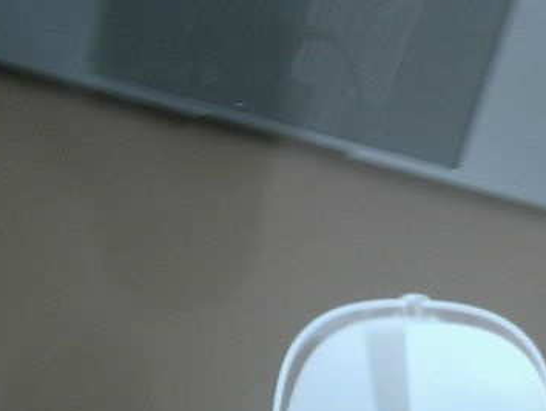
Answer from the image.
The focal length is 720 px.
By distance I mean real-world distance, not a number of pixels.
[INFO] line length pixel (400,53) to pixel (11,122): 0.134 meters
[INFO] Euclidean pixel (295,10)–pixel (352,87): 0.033 meters
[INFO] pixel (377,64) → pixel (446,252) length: 0.078 meters
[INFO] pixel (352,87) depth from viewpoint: 0.250 meters
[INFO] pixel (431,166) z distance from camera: 0.259 meters
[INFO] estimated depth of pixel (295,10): 0.244 meters
